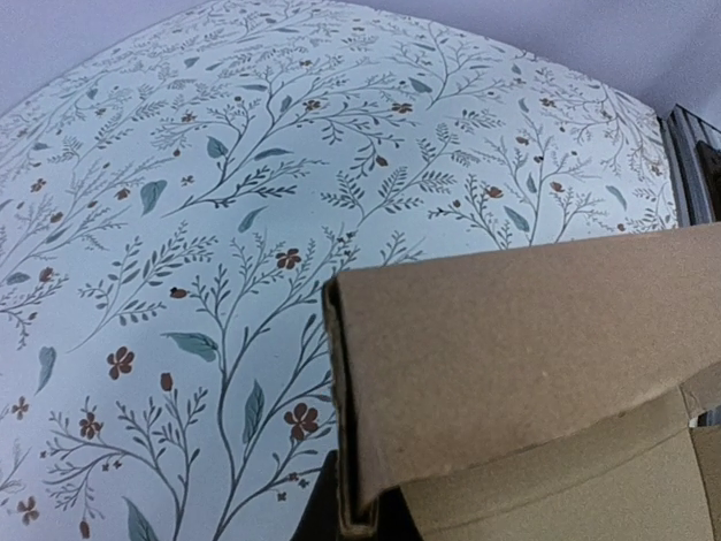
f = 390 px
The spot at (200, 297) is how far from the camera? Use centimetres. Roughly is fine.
19 cm

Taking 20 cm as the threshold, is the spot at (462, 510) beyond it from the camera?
no

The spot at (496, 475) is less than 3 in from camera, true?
no

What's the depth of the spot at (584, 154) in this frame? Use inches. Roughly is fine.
12 in

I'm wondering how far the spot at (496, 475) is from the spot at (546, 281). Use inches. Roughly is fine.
4 in

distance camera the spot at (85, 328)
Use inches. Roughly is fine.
7 in

